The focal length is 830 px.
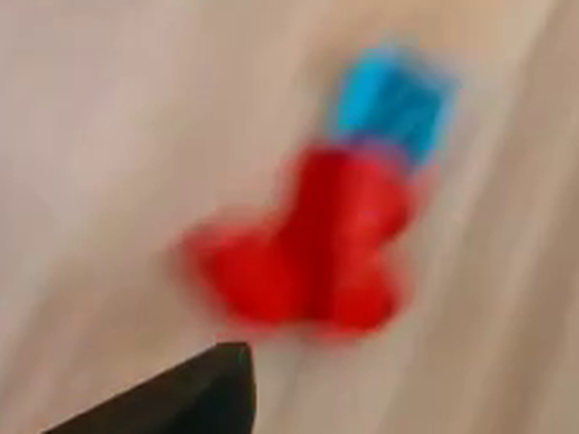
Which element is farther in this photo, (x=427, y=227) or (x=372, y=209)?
(x=427, y=227)

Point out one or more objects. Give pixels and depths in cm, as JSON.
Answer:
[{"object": "red block", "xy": [303, 247], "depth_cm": 27.3}, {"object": "blue block", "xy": [392, 100], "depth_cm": 27.7}]

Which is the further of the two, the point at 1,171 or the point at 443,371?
the point at 443,371

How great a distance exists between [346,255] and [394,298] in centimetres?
2.9

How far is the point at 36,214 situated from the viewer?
0.252 metres

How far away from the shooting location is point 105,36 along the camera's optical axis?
25.6cm

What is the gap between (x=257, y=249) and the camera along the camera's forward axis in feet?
0.819

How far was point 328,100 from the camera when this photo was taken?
291 millimetres

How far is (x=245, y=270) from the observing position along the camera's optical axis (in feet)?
0.813

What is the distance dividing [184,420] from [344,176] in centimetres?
18.0

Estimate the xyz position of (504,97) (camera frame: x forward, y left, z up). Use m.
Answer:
(0.327, -0.087, 0.049)

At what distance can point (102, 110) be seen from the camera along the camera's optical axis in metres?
0.258

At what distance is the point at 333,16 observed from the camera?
0.290 metres

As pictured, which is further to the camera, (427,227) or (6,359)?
(427,227)

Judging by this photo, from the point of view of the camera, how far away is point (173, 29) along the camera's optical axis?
265 millimetres

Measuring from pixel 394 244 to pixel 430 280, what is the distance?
0.074ft

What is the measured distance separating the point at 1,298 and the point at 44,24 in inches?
3.04

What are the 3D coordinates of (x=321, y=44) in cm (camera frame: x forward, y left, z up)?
(28.8, -1.2, 5.9)
